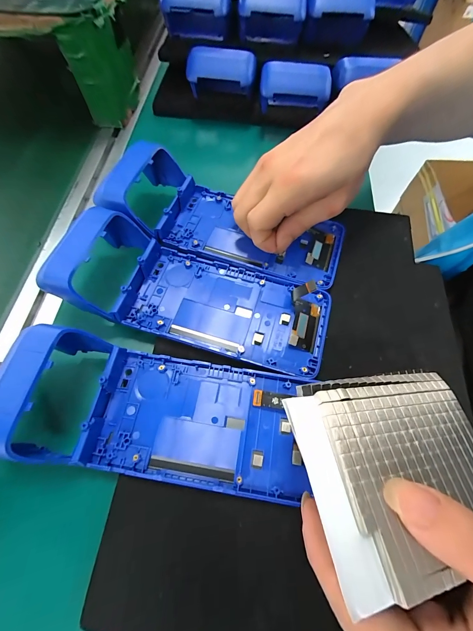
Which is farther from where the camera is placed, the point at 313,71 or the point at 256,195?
the point at 313,71

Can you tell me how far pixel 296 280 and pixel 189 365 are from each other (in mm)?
118

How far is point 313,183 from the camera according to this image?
20.0 centimetres

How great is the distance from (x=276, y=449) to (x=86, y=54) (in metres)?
0.419

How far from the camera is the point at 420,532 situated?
0.114 meters

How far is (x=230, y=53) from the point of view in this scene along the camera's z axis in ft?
1.053

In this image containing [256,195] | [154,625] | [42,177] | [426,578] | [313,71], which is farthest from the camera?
[42,177]

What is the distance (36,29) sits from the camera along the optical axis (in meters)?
0.272

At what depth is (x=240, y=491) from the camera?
0.176 meters

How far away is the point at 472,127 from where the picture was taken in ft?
0.890

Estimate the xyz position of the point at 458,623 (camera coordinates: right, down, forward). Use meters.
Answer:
(0.088, 0.122, 0.110)

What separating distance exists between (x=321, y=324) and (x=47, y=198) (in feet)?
1.472

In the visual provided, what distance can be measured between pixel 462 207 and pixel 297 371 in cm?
128.9

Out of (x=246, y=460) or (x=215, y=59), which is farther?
(x=215, y=59)

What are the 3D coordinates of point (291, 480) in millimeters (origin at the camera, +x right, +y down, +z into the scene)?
(35, 106, 179)

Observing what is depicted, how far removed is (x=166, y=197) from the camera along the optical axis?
31.1 centimetres

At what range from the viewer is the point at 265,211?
0.215m

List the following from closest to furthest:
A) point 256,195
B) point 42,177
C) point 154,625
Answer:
point 154,625, point 256,195, point 42,177

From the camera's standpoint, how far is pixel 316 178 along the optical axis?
199 mm

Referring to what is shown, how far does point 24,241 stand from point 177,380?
0.429 metres

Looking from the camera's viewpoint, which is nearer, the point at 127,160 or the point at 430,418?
the point at 430,418

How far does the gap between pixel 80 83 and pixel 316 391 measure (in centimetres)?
40.6

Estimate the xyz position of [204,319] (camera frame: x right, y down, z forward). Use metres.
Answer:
(-0.027, 0.003, 0.233)
